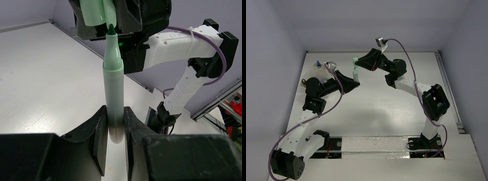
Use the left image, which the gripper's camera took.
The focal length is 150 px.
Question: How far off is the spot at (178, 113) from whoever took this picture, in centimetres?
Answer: Maybe 54.8 centimetres.

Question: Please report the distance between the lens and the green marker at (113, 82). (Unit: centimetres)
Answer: The camera is 10.7 centimetres from the green marker at (113, 82).

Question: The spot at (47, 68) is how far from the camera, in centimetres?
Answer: I'd estimate 58.5 centimetres.

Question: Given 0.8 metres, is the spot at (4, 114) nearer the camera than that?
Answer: yes

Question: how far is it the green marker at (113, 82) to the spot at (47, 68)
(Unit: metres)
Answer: About 0.566 metres, straight-line.

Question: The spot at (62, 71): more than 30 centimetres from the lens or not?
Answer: yes

